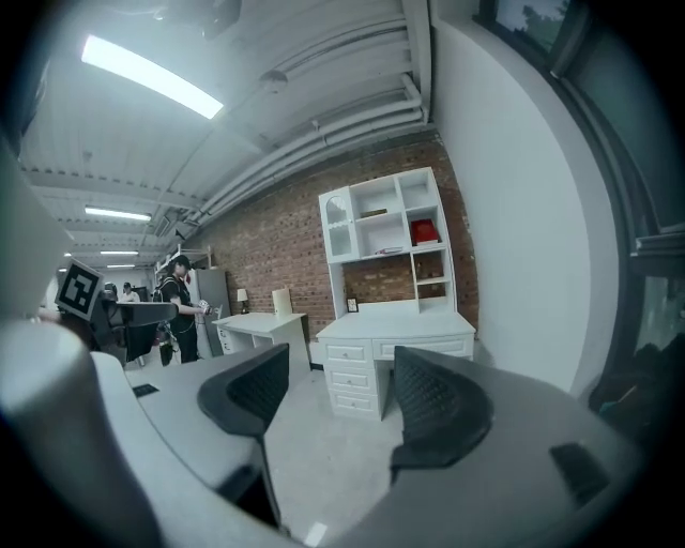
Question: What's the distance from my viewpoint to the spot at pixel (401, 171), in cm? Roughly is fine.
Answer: About 144 cm from the camera.

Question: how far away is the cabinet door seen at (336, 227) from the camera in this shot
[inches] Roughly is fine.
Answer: Looks like 54 in.

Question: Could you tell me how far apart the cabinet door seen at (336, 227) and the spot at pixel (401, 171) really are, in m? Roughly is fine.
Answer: Close to 0.91 m.

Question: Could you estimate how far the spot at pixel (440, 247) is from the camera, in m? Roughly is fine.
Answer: 1.09 m or so.

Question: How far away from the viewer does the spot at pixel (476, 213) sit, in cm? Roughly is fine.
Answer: I'd say 105 cm.

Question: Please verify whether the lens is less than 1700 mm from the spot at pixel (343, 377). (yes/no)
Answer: Yes

